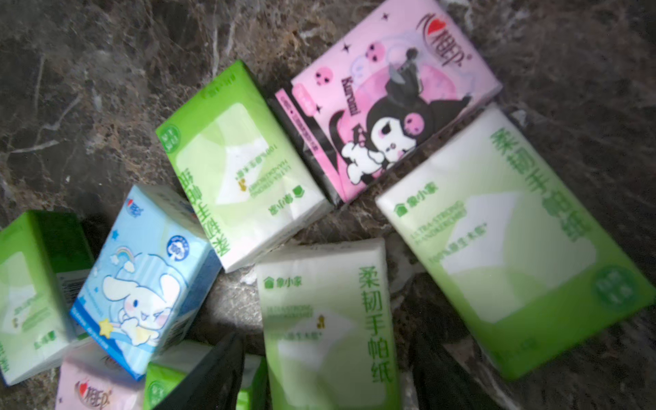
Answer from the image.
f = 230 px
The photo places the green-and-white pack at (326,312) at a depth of 88 millimetres.
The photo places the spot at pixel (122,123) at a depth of 145 millimetres.
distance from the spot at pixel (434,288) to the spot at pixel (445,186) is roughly 51 millimetres
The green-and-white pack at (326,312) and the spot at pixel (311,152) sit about 59 millimetres from each other.
